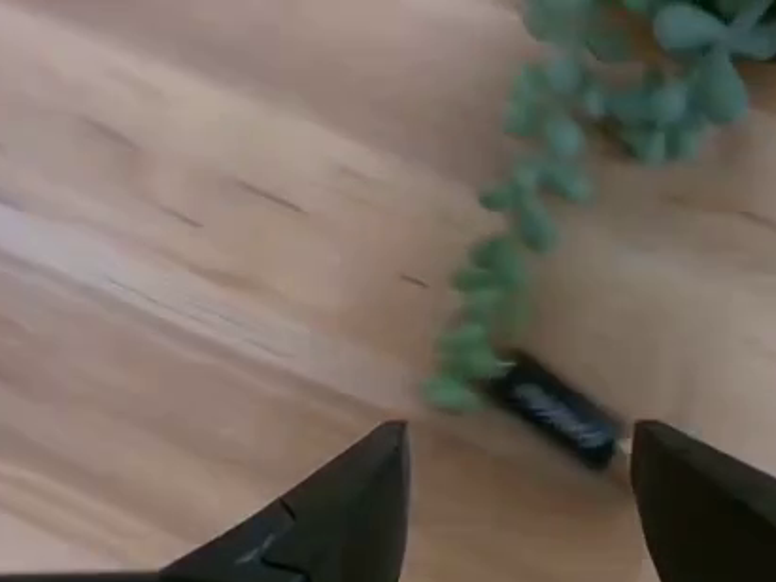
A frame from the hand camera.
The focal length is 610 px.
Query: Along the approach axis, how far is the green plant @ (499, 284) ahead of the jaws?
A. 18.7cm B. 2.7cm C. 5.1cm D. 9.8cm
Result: C
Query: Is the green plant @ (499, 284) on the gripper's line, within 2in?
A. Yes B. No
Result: A
